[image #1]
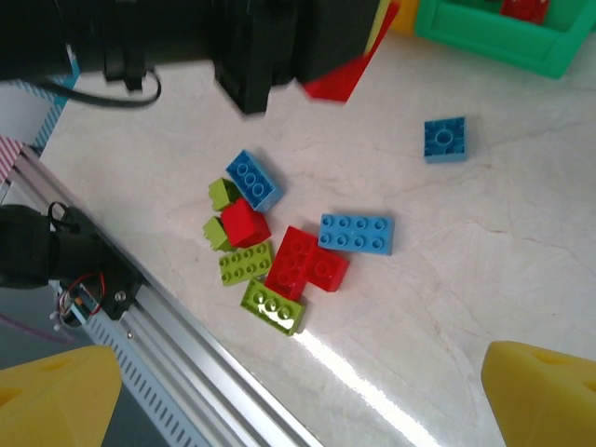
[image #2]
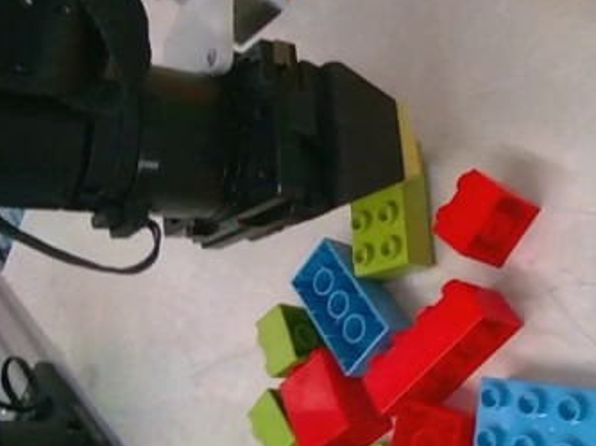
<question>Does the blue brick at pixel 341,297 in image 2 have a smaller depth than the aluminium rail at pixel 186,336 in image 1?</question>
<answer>yes</answer>
